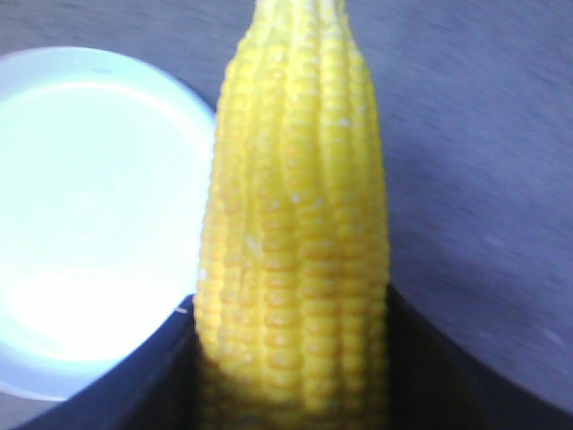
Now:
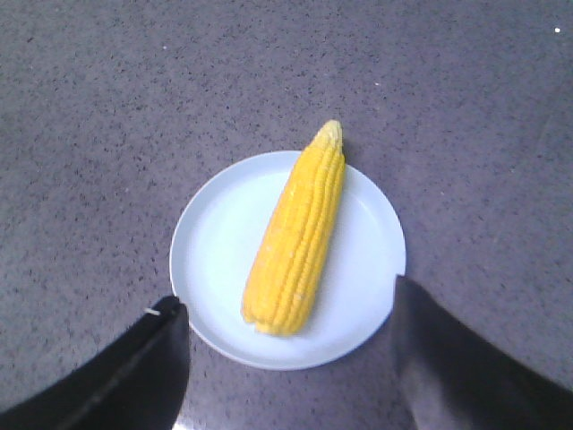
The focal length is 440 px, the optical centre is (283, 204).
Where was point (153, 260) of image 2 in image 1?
out of view
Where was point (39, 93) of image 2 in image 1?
out of view
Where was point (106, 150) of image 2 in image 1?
out of view
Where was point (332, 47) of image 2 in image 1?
out of view
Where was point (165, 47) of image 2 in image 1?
out of view
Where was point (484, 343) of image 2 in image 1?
on the gripper
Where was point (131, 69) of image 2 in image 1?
out of view
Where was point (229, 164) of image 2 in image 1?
out of view
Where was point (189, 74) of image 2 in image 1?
out of view
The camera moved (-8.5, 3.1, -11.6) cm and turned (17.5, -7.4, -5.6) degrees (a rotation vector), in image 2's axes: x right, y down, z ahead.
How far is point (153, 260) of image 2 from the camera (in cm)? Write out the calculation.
Match in image 1: out of view, so can't triangulate
Depth ≈ 36.8 cm
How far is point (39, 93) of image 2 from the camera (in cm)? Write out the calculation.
Match in image 1: out of view, so can't triangulate
Depth ≈ 46.2 cm
